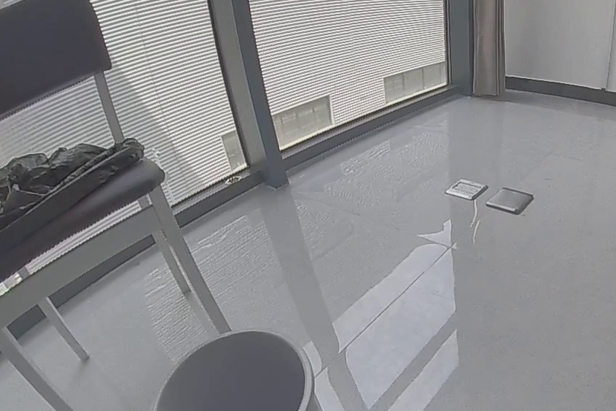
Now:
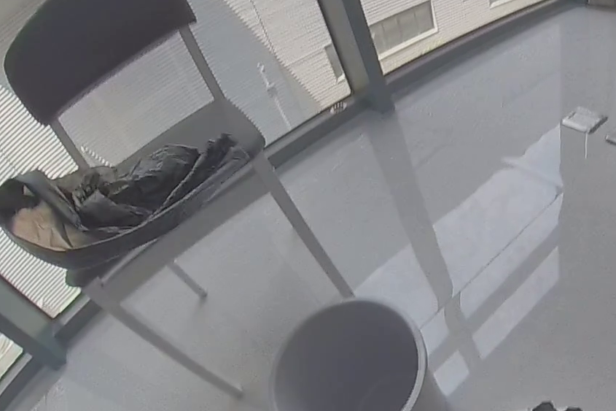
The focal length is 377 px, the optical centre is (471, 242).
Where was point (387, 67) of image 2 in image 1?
[284, 144]
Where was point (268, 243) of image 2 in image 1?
[153, 306]
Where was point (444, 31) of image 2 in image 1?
[340, 119]
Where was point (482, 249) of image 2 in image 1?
[372, 303]
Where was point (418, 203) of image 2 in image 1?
[309, 265]
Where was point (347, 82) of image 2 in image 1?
[244, 156]
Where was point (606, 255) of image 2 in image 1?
[491, 300]
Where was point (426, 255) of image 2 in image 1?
[317, 312]
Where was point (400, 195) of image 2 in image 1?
[292, 259]
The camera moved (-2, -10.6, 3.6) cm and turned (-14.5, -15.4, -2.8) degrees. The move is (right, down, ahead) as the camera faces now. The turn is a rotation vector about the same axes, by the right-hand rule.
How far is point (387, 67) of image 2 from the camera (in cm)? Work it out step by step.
Same point in image 1: (284, 144)
Lens distortion: too large to triangulate
Estimated depth ~ 149.1 cm
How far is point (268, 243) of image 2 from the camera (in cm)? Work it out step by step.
Same point in image 1: (153, 306)
Lens distortion: too large to triangulate
Estimated depth ~ 101.0 cm
